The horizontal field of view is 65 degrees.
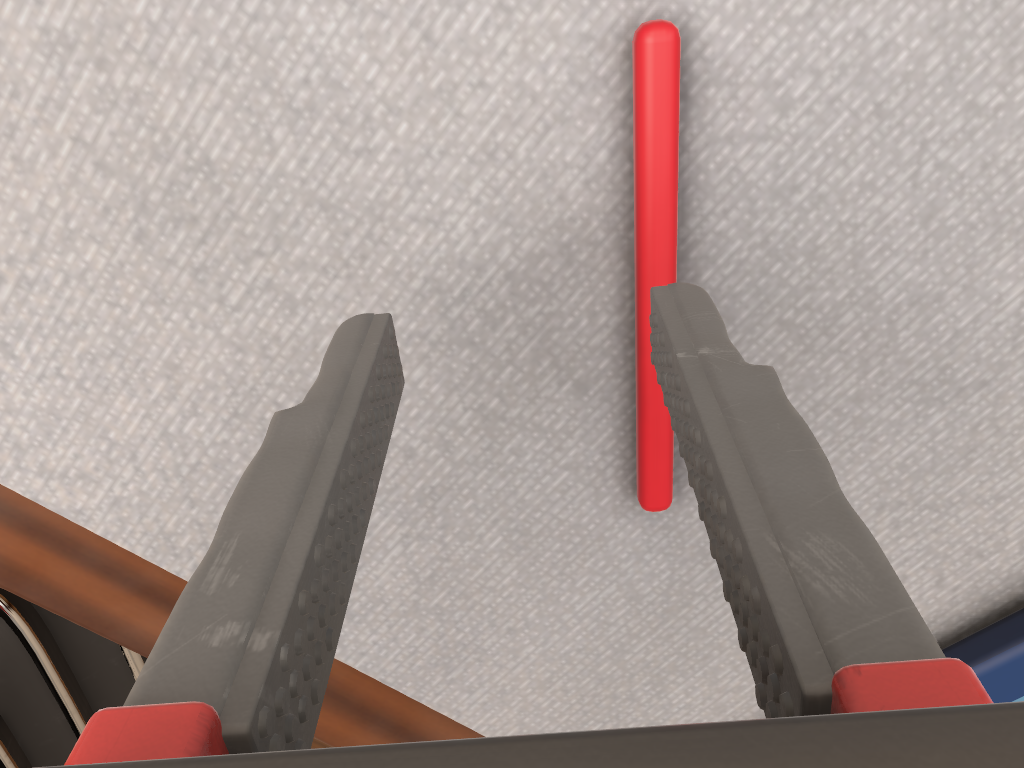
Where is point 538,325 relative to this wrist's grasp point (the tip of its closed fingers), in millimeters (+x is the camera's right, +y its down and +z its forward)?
(5, -5, 44)

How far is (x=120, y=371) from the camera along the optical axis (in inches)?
8.61

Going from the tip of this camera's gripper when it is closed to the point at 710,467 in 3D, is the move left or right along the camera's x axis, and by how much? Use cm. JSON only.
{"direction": "right", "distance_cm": 2.5}

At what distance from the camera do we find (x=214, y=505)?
0.24m

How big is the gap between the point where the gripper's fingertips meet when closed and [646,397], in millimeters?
57

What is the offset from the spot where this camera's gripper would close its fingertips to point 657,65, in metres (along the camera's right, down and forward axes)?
(0.028, -0.058, 0.004)

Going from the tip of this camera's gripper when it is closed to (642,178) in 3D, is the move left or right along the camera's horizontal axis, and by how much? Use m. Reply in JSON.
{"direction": "right", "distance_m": 0.027}

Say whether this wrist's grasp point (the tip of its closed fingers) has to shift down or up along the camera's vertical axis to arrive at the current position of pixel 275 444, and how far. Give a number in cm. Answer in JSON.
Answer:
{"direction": "down", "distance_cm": 1.9}

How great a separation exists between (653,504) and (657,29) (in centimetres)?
12.4

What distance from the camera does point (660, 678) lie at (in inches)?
10.93

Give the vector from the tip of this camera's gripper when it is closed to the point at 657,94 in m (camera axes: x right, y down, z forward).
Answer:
(0.029, -0.052, 0.006)

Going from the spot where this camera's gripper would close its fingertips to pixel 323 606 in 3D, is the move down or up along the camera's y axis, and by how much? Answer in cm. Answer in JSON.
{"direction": "down", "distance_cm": 3.8}

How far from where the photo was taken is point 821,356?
217 millimetres

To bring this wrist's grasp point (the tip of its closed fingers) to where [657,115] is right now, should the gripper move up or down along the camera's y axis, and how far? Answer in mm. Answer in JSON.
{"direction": "up", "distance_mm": 49}

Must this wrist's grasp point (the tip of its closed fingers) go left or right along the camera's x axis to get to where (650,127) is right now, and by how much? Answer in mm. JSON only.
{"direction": "right", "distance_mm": 28}

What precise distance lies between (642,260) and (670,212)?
0.01 metres

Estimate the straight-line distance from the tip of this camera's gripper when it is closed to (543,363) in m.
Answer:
0.05

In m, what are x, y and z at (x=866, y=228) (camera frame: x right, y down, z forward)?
(0.087, -0.038, 0.199)

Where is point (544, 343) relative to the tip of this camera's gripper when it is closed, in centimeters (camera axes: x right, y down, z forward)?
(0.6, -0.1, 4.7)
